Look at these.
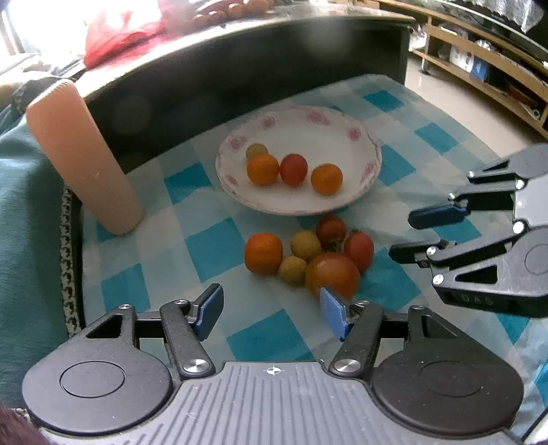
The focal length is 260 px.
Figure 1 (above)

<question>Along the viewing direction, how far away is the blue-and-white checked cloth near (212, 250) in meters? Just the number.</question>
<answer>0.246</answer>
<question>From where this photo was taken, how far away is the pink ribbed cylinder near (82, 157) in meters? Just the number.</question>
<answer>0.179</answer>
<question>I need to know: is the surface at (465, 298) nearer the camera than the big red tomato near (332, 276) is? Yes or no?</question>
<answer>yes</answer>
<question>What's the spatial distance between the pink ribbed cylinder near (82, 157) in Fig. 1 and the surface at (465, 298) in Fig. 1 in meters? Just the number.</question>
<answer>0.300</answer>
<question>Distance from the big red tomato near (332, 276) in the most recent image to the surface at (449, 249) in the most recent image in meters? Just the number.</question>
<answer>0.085</answer>
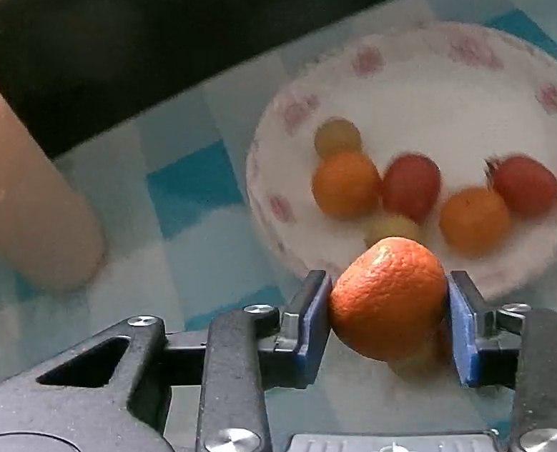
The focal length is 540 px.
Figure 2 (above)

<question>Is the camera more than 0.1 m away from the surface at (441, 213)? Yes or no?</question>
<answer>yes</answer>
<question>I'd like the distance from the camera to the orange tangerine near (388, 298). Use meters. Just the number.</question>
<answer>0.136</answer>
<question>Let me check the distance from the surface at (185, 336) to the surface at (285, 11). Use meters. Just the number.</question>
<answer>0.283</answer>
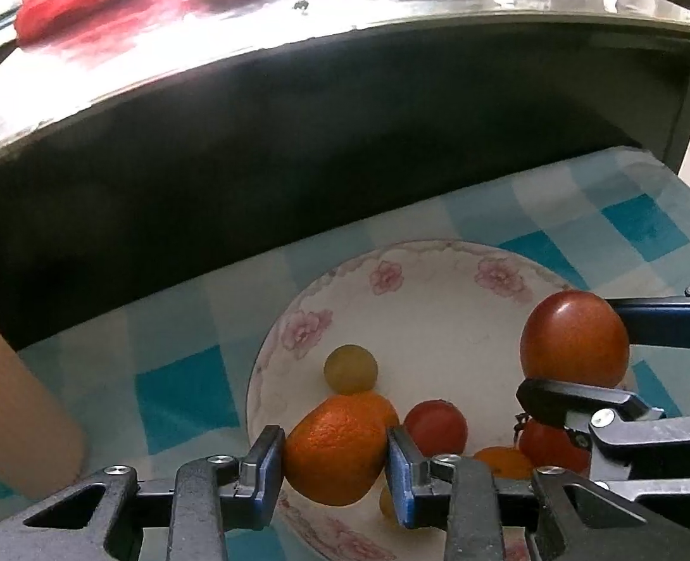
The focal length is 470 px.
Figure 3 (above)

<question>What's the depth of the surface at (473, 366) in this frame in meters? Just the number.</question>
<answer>0.234</answer>
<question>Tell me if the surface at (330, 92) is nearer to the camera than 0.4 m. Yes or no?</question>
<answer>yes</answer>
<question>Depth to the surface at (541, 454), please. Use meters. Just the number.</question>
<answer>0.180</answer>
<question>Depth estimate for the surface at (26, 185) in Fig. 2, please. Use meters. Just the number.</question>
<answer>0.249</answer>
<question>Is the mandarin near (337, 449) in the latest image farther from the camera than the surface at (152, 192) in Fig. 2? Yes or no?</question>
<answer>no</answer>
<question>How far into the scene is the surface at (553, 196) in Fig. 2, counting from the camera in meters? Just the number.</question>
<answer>0.226</answer>
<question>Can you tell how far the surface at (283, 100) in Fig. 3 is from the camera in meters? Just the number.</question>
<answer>0.230</answer>
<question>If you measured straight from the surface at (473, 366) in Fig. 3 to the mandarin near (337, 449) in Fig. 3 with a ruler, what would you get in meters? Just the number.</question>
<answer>0.123</answer>
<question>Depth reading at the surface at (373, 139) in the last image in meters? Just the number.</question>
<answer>0.270</answer>
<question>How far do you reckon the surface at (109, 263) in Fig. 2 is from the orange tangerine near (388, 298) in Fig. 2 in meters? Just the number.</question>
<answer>0.221</answer>
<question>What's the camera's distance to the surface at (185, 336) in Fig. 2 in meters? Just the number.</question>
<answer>0.108</answer>
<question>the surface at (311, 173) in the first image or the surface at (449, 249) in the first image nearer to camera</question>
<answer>surface at (449, 249) in the first image</answer>
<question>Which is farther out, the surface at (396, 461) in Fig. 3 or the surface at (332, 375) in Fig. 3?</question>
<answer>surface at (332, 375) in Fig. 3</answer>
